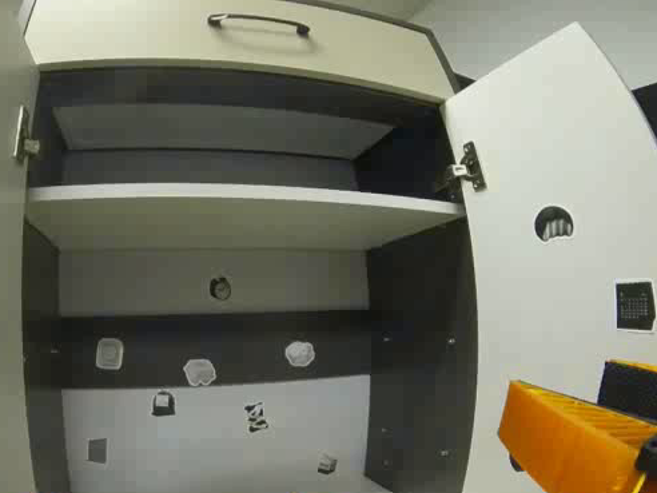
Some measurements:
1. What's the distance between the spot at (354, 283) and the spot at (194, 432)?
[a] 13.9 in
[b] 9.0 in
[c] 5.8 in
a
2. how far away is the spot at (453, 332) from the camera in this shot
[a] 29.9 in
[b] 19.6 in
b
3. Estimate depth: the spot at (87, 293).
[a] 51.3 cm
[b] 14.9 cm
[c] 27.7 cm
a
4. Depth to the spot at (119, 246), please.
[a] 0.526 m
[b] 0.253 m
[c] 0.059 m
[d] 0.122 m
a
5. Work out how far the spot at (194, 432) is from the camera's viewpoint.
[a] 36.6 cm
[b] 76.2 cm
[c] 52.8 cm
c
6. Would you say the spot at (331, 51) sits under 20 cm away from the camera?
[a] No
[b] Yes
a
